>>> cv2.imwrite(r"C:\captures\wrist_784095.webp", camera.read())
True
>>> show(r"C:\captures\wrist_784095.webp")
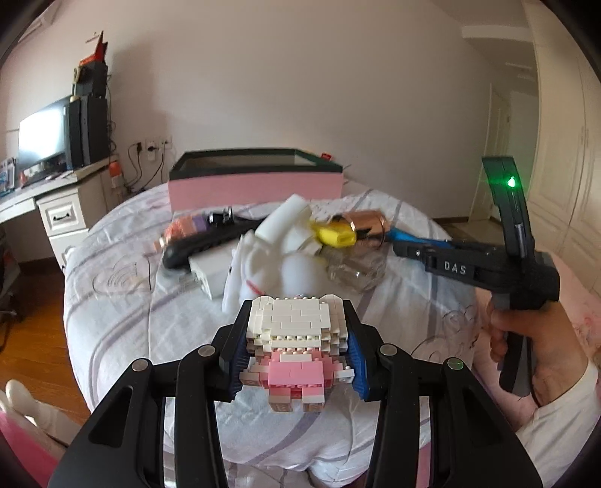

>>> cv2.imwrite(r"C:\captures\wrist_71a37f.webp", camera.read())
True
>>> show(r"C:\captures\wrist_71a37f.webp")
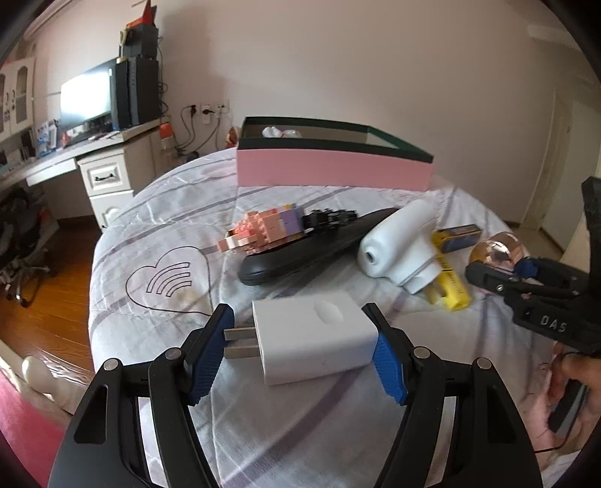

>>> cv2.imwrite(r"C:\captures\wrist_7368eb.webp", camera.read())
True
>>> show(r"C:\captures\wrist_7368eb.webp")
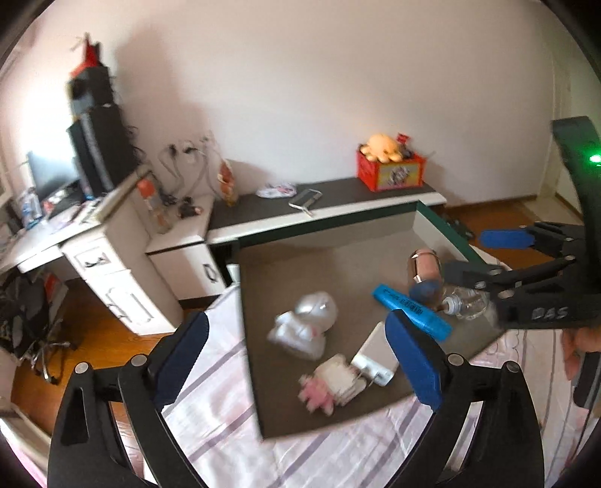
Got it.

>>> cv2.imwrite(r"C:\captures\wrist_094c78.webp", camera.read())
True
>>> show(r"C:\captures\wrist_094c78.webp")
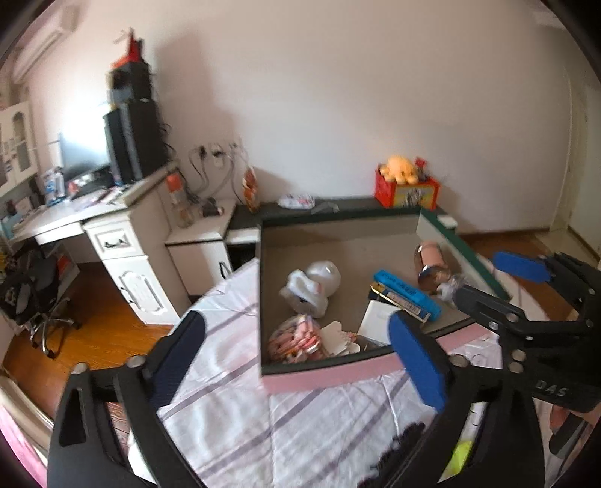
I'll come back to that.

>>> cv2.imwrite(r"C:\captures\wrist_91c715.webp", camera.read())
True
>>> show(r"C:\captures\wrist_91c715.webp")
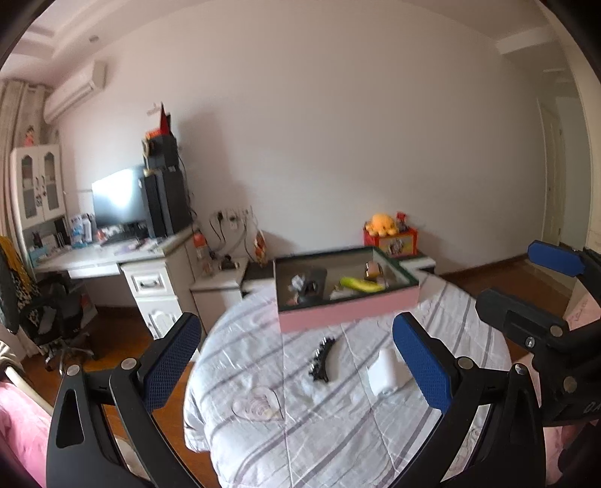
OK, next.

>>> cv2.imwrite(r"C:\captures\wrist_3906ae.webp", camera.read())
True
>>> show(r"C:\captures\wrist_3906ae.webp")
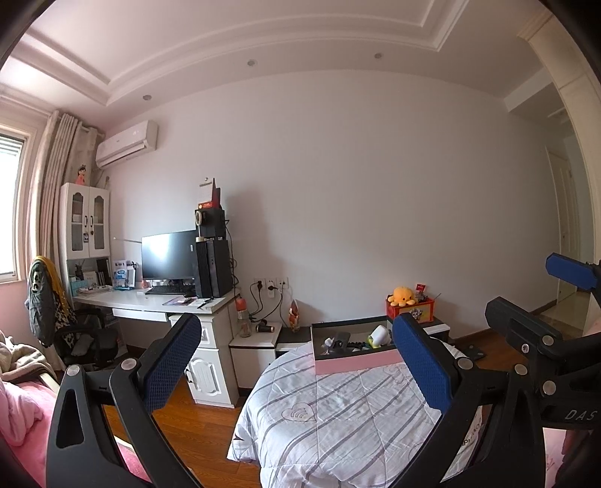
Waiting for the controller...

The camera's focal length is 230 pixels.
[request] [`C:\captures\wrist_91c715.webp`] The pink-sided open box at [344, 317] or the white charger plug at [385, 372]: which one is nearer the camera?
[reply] The white charger plug.
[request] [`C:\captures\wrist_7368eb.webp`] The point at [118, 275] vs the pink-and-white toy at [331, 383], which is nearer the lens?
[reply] The pink-and-white toy at [331, 383], it seems.
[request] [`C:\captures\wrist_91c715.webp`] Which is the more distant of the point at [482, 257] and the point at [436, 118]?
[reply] The point at [482, 257] sits farther back.
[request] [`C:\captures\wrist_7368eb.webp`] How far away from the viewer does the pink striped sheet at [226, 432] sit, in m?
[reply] About 0.159 metres.
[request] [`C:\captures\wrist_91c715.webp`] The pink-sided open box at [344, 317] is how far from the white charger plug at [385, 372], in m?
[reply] Approximately 0.167 metres.
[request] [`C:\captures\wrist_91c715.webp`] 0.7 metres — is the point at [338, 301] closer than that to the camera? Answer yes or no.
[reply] Yes.
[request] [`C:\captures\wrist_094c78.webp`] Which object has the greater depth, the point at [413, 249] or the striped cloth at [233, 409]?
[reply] The point at [413, 249], I'd say.
